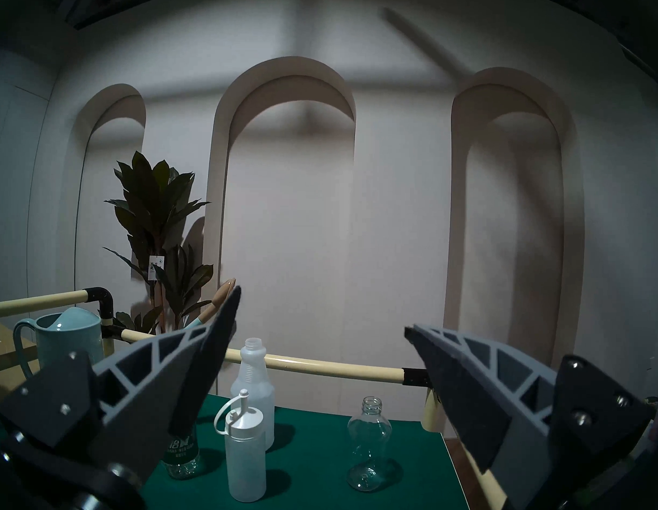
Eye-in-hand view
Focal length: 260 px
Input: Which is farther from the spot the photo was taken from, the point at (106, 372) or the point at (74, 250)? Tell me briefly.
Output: It's the point at (74, 250).
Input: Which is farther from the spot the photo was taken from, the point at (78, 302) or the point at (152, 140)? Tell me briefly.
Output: It's the point at (152, 140).
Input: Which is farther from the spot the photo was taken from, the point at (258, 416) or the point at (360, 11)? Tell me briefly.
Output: It's the point at (360, 11).
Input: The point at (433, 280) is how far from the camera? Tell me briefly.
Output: Roughly 1.30 meters.
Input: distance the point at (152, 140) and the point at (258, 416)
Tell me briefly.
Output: Estimated: 1.73 meters.
